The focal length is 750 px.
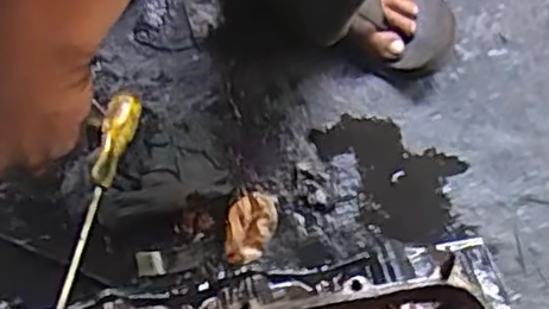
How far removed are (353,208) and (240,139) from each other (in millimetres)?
141

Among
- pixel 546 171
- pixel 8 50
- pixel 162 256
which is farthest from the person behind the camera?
pixel 546 171

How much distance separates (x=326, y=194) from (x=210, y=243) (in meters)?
0.132

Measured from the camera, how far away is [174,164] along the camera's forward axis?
2.580ft

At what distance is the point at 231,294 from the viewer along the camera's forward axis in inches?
22.12

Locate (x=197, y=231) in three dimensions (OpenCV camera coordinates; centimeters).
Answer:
(-8.0, 8.0, 77.8)

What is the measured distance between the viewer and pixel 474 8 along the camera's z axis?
874 millimetres

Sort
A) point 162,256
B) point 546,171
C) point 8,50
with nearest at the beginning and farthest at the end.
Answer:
point 8,50, point 162,256, point 546,171

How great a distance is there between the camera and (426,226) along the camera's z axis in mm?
799

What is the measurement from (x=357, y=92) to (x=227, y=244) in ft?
0.730

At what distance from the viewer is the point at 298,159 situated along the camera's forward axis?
0.811m

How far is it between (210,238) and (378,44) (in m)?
0.277

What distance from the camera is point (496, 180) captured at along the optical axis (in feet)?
2.708

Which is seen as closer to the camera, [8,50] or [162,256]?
[8,50]

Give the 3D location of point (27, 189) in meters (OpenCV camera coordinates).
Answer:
(-0.259, 0.037, 0.777)

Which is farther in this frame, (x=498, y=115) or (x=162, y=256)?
(x=498, y=115)

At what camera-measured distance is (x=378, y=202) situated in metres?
0.800

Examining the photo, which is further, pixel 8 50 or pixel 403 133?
pixel 403 133

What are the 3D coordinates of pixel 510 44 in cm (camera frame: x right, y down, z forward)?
(26.5, -12.3, 86.6)

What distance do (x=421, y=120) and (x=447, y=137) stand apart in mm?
34

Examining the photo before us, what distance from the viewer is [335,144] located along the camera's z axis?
2.688 feet

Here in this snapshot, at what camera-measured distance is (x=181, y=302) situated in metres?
0.568

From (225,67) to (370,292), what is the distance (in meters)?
0.360
